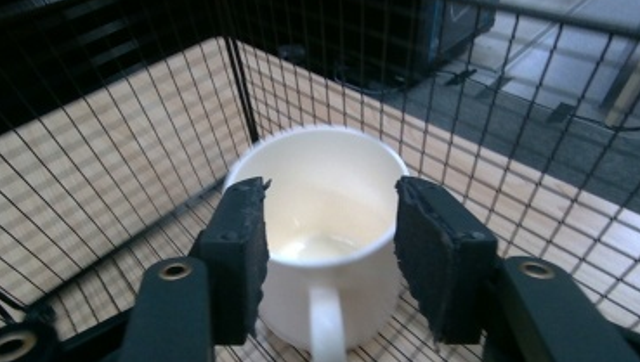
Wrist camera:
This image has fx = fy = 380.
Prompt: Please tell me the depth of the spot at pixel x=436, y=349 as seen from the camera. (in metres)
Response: 0.203 metres.

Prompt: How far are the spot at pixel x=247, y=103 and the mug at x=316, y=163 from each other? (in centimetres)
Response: 10.8 centimetres.

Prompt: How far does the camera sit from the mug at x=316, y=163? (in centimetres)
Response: 20.2 centimetres.

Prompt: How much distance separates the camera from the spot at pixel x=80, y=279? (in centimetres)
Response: 25.1 centimetres.

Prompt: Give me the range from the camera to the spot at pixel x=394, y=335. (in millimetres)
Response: 209 millimetres.

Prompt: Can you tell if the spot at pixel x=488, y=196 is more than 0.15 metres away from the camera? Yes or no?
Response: Yes.

